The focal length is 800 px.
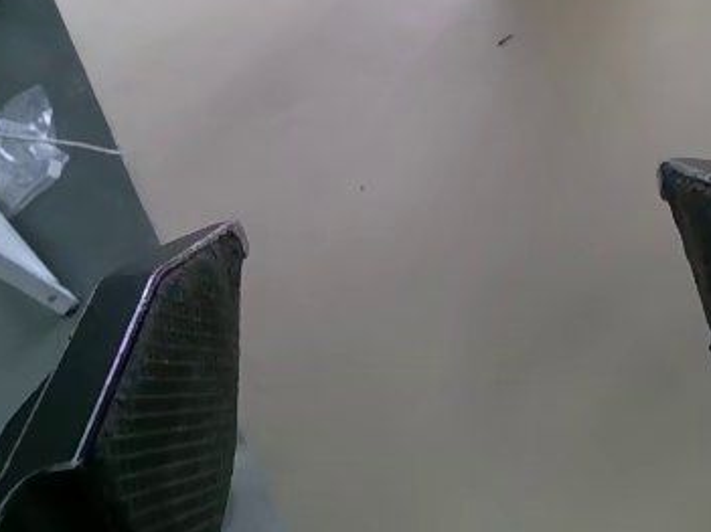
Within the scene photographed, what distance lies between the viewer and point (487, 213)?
270mm

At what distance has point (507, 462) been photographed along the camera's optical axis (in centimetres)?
22.3

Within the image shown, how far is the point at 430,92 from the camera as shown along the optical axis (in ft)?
1.04

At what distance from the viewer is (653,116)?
25.5 cm

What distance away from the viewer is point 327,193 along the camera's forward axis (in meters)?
0.31

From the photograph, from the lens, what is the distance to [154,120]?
1.318ft

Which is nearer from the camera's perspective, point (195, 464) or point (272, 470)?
point (195, 464)

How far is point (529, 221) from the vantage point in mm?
260

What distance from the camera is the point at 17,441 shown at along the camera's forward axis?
6.5 cm

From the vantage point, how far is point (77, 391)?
0.223ft

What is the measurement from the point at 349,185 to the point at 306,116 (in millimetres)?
53

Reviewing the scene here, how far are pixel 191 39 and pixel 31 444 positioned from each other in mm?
391

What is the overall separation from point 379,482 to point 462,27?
0.19m

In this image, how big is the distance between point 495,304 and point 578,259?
0.095 feet

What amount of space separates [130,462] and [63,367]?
0.034 ft

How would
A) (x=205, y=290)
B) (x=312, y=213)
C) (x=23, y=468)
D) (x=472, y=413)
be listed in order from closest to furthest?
1. (x=23, y=468)
2. (x=205, y=290)
3. (x=472, y=413)
4. (x=312, y=213)

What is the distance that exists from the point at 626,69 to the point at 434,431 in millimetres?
140

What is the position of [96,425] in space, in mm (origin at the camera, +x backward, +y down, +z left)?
(-65, 12, 20)

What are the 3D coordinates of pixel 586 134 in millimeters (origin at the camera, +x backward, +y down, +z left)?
(-267, -45, -79)

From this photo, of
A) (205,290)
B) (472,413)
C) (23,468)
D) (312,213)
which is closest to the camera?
(23,468)

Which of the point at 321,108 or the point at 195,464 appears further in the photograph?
the point at 321,108

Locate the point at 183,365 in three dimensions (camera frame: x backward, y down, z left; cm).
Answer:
(-8.1, 1.0, 1.7)
